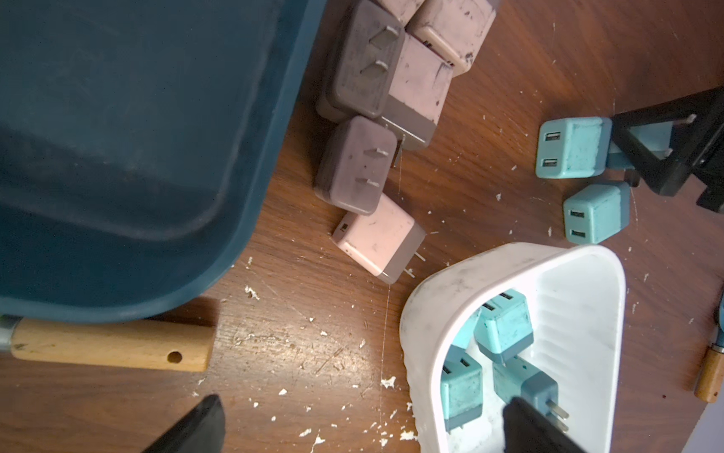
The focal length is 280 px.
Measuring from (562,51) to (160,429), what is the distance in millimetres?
376

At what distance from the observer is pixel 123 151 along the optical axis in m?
0.138

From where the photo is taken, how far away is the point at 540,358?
271 mm

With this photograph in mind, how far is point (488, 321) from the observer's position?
21.8 cm

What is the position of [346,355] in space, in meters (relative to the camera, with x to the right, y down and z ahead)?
(-0.011, 0.090, 0.210)

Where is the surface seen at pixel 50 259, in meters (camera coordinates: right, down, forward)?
(-0.121, 0.012, 0.108)

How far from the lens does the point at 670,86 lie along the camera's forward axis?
0.280 m

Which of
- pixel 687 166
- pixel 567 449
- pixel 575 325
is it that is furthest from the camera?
pixel 575 325

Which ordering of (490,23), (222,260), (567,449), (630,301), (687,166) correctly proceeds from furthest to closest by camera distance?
(630,301), (687,166), (490,23), (222,260), (567,449)

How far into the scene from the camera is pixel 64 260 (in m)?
0.111

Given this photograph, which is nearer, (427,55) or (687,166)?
(427,55)

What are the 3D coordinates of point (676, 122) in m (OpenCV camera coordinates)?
(0.225, -0.070, 0.206)

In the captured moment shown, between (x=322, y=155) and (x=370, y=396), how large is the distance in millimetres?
180

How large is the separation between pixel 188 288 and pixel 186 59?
0.357 feet

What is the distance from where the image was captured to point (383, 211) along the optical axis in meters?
0.168

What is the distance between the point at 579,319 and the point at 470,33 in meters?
0.223

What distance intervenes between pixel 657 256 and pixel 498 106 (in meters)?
0.300

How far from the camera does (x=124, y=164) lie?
0.139m

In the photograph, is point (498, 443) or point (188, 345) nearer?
point (188, 345)

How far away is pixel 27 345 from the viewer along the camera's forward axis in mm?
124

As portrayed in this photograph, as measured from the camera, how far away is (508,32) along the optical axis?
0.204 m

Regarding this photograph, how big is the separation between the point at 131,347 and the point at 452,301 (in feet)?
0.570

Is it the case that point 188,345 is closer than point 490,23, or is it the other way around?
point 188,345
